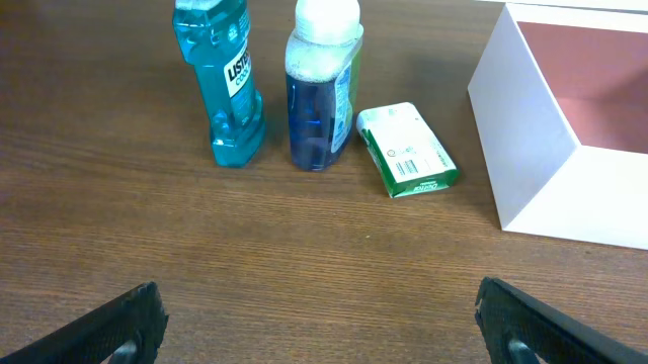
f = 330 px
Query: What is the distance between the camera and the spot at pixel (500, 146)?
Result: 28 cm or so.
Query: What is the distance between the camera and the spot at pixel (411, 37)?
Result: 44 cm or so.
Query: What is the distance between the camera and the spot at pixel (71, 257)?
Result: 23 cm or so.
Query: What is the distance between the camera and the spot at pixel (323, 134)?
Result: 26 cm or so.
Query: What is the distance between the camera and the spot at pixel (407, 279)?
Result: 23 cm or so.
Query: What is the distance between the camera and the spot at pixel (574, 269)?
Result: 24 cm or so.
